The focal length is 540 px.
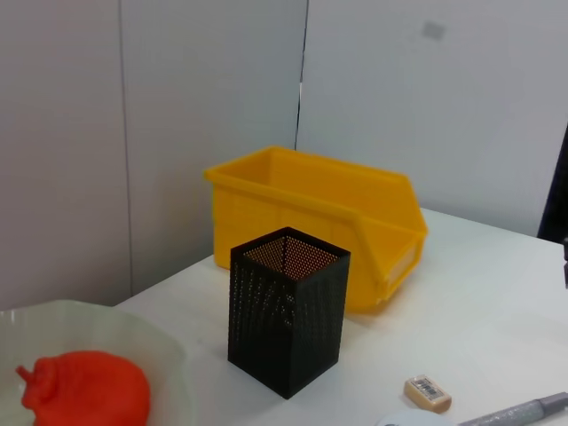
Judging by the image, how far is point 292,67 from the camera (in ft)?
2.88

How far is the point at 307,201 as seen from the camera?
0.53 metres

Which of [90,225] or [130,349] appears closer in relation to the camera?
[130,349]

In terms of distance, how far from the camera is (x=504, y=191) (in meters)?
0.82

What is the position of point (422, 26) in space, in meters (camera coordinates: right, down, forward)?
(0.212, -0.277, 0.797)

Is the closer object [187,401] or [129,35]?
[187,401]

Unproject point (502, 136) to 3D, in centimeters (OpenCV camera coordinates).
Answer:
(32.8, -11.5, 79.6)

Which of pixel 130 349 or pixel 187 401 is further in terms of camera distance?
pixel 130 349

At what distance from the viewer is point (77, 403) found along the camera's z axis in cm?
34.4

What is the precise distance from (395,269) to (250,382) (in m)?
0.19

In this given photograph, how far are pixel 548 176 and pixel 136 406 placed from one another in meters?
0.67

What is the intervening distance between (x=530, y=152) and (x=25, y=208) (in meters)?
0.66

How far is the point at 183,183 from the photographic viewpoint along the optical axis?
683mm

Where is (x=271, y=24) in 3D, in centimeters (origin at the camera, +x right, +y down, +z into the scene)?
(-1.0, -27.8, 79.1)

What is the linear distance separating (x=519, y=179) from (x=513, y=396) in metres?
0.43

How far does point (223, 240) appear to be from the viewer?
2.001 feet

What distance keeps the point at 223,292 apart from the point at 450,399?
25.5 cm

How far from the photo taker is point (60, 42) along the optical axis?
48.2cm

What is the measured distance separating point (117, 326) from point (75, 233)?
15.5cm

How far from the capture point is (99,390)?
0.35 meters

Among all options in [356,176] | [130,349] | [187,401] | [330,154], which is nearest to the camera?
[187,401]

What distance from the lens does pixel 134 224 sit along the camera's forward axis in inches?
24.31

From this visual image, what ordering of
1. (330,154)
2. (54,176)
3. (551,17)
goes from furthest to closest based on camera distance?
(330,154), (551,17), (54,176)
